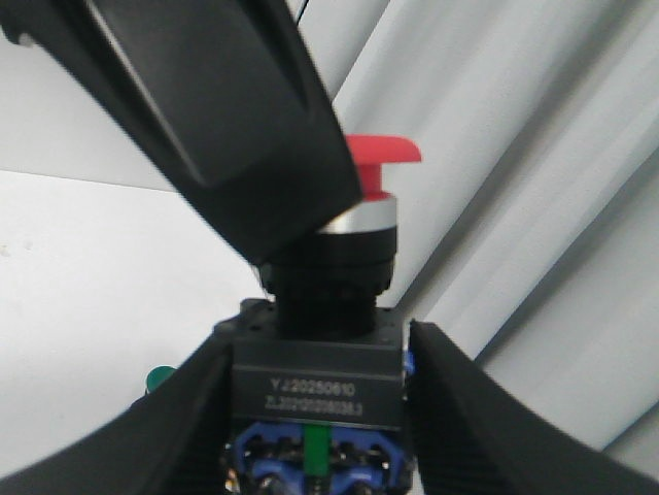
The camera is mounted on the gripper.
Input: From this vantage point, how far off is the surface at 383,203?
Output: 3.6 inches
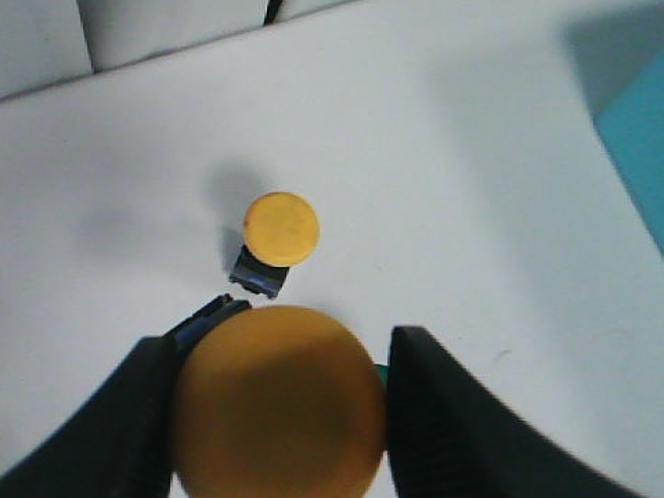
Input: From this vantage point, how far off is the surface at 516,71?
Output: 19.2 inches
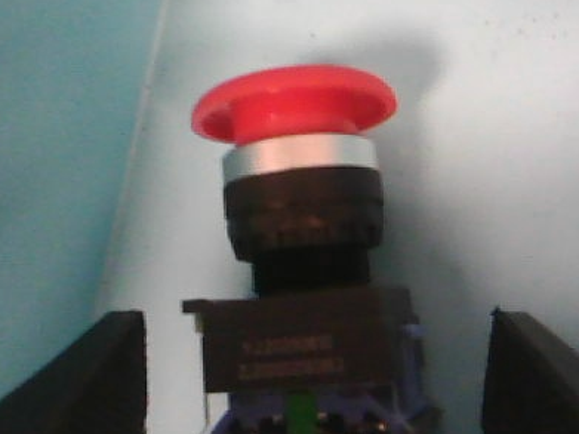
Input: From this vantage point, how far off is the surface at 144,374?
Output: 4.6 inches
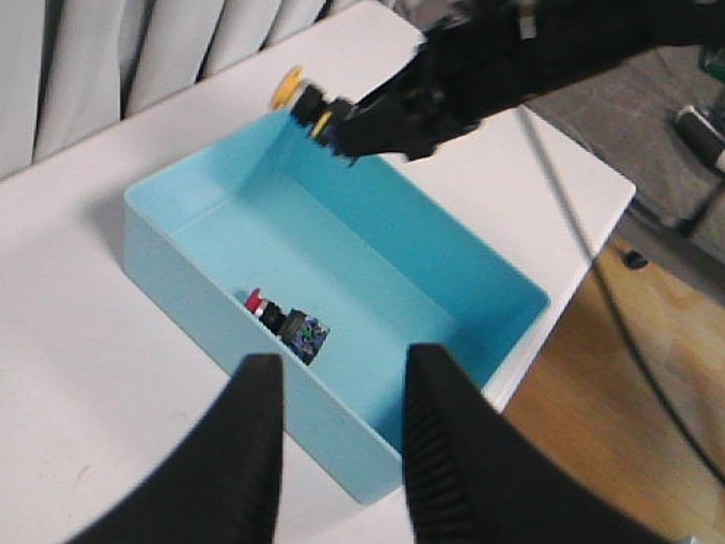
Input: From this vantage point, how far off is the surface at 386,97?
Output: 17.7 inches
